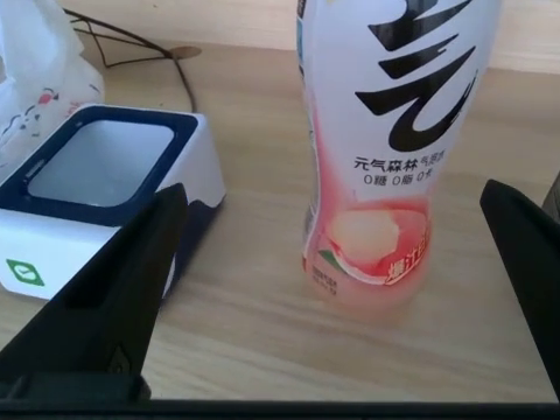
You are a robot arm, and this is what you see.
the spot at (415, 142) depth estimate - 12.4 centimeters
depth of the spot at (158, 19) - 53.8 centimeters
the spot at (415, 142) distance from the spot at (158, 19) - 52.4 centimeters
closest to lens, the spot at (23, 30) or the spot at (484, 286) - the spot at (484, 286)
depth reading for the spot at (71, 313) - 7.4 centimeters
